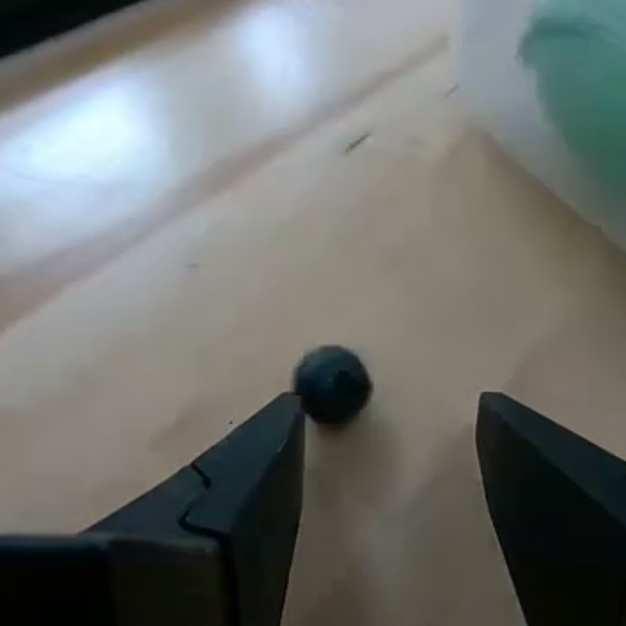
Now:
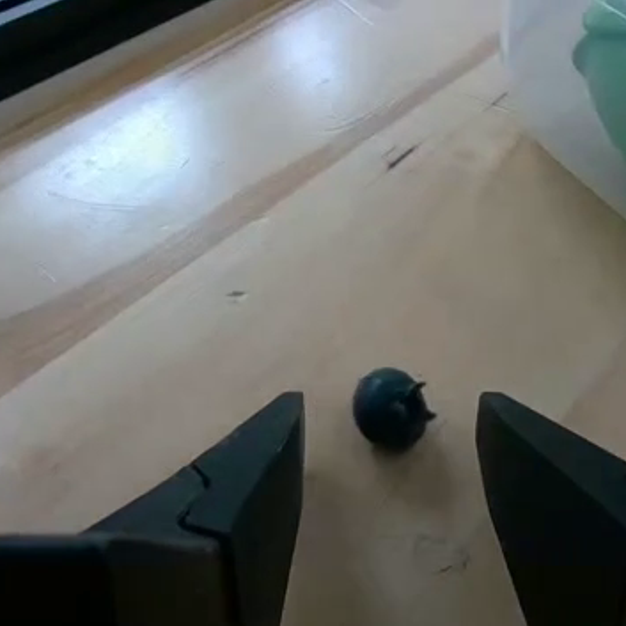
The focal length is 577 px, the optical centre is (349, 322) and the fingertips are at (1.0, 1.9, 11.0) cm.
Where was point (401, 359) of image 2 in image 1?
[347, 335]
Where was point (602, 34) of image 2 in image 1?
[548, 28]
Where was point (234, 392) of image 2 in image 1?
[189, 365]
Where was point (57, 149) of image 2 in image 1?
[17, 126]
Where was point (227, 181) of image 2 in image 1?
[187, 161]
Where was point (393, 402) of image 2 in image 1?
[339, 381]
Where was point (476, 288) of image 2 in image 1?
[423, 268]
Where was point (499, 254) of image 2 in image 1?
[446, 236]
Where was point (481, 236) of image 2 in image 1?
[430, 219]
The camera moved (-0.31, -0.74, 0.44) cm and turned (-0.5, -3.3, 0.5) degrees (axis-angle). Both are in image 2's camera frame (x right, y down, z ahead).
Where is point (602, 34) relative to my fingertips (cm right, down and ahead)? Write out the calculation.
Same point in image 1: (548, 28)
Lens distortion: small
With the camera's turn undone = (548, 28) rotated by (0.5, 3.3, -0.5) degrees = (584, 13)
Disparity in y = 13 − 34 = -21 px
Pixels from centre = 13 − 322 = -309 px
Depth = (focal length × move down − pixels from centre × move ahead) / disparity = (577 × (-0.74) − (-309) × 0.44) / (-21) = (-426.98 − (-135.96)) / (-21) = -291.02 / (-21) = 13.9 cm
Right of the camera = (x − centre x) × depth / focal length = (602 − 349) × 13.9 / 577 = 6.1 cm
Down from the camera = (y − centre y) × depth / focal length = (34 − 322) × 13.9 / 577 = -6.9 cm
Offset = (right, down, depth) − fingertips = (6.1, -6.9, 13.9) − (1.0, 1.9, 11.0) = (5.1, -8.8, 2.9) cm
Would closing now pinch that exact spot? no
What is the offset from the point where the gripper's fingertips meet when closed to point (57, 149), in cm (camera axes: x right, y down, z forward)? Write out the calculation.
Same point in image 1: (17, 126)
Lens distortion: small
With the camera's turn undone = (17, 126) rotated by (0.5, 3.3, -0.5) degrees = (57, 129)
Disparity in y = 129 − 149 = -20 px
Pixels from centre = 129 − 322 = -193 px
Depth = (focal length × move down − pixels from centre × move ahead) / disparity = (577 × (-0.74) − (-193) × 0.44) / (-20) = (-426.98 − (-84.92)) / (-20) = -342.06 / (-20) = 17.1 cm
Right of the camera = (x − centre x) × depth / focal length = (57 − 349) × 17.1 / 577 = -8.7 cm
Down from the camera = (y − centre y) × depth / focal length = (149 − 322) × 17.1 / 577 = -5.1 cm
Offset = (right, down, depth) − fingertips = (-8.7, -5.1, 17.1) − (1.0, 1.9, 11.0) = (-9.7, -7.0, 6.1) cm
Would closing now pinch that exact spot? no
